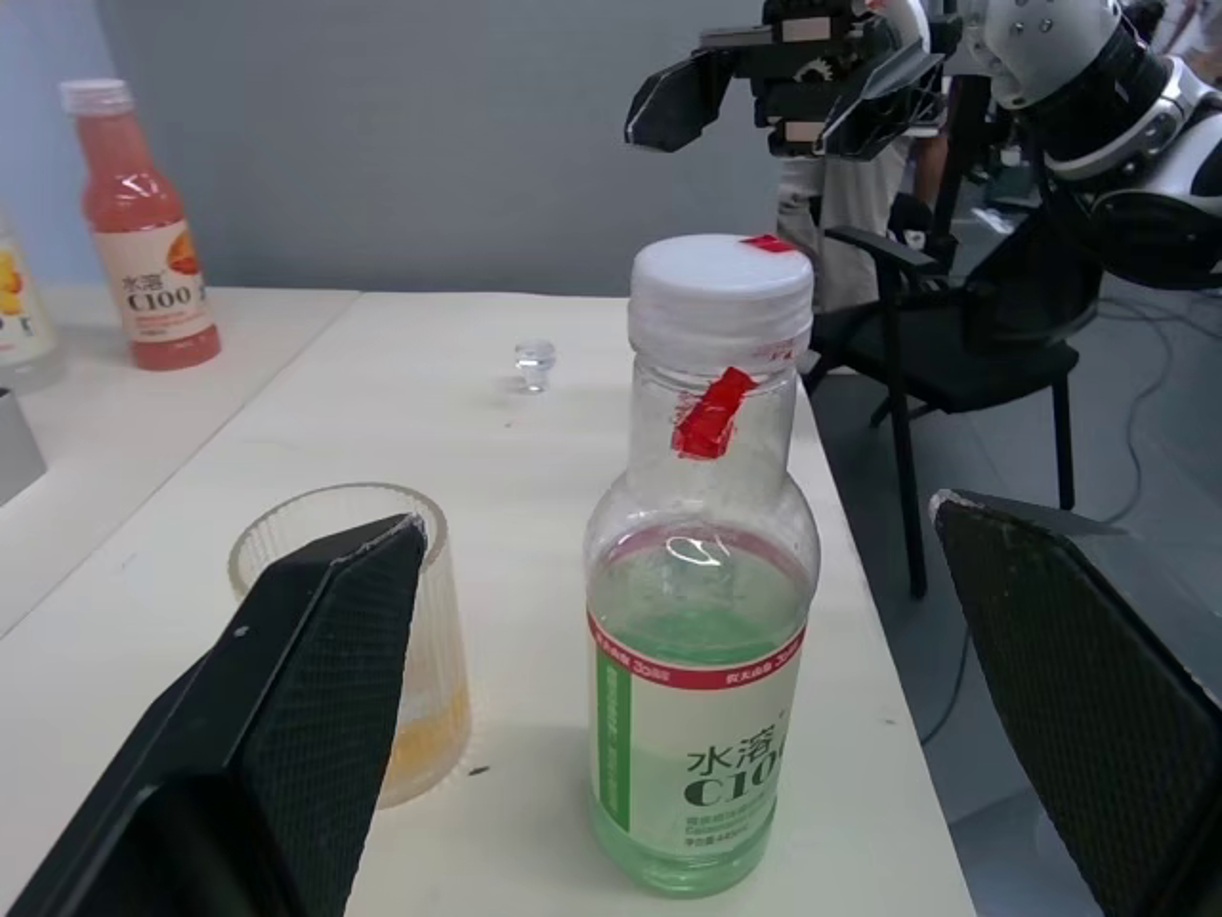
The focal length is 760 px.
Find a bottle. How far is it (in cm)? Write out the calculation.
Position in the image: (701, 539)
Endpoints: (587, 565), (818, 565)
Size in the image = 818 - 587 = 231 px
Actual size ≈ 5.8 cm
Distance = focal length * actual size / size in the image = 760 * 5.8 / 231 = 19.1 cm
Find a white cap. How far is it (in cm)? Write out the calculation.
Position in the image: (718, 304)
Endpoints: (631, 304), (810, 304)
Size in the image = 810 - 631 = 179 px
Actual size ≈ 3.7 cm
Distance = focal length * actual size / size in the image = 760 * 3.7 / 179 = 15.7 cm
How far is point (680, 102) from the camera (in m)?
0.325
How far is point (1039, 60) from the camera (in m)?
0.323
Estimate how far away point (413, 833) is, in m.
0.254
